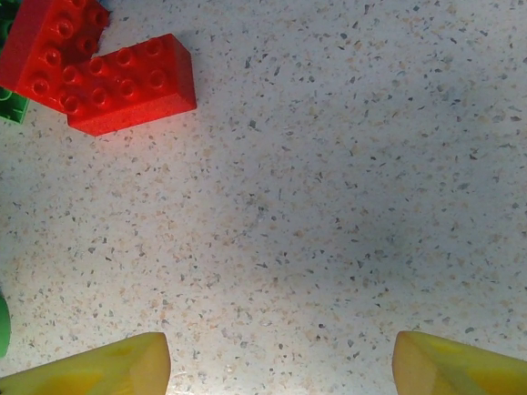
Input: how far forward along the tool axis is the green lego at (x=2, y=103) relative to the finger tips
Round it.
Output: 14 cm
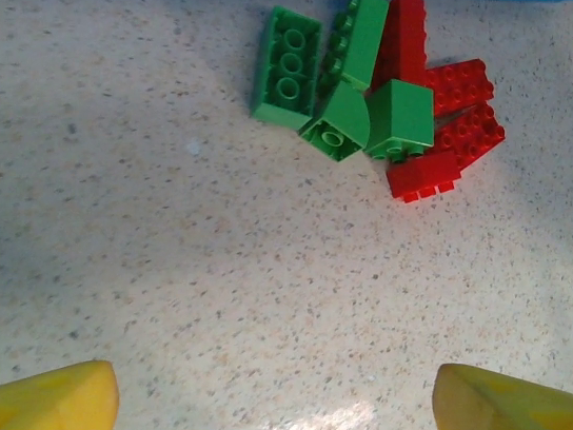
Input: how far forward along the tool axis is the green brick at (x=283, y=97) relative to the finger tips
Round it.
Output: 18 cm
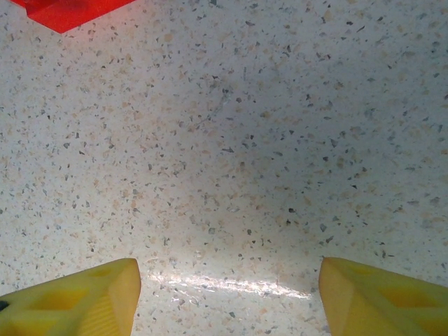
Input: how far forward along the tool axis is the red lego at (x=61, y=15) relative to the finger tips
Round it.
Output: 9 cm
